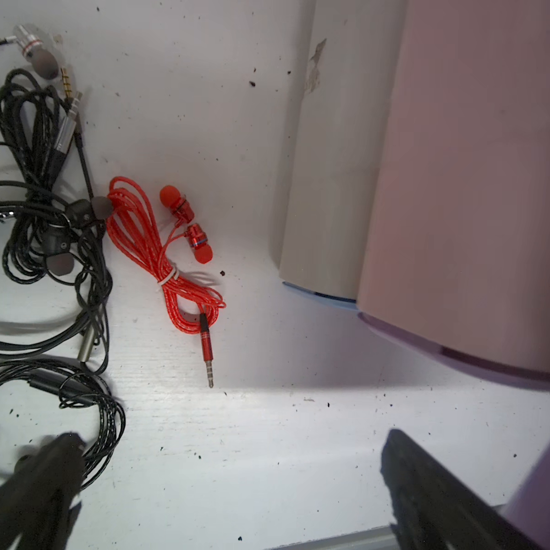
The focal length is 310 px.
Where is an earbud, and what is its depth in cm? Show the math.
Pixel: (172, 199)
Edges: (165, 186), (210, 260)
Span in the image = √((210 - 165)² + (260 - 186)²) = 87 px
Actual span ≈ 5.0 cm
Distance from the camera = focal length · actual span / span in the image = 310 · 5.0 / 87 = 17.8 cm
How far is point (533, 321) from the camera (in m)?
0.078
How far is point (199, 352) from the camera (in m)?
0.207
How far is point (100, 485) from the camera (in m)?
0.196
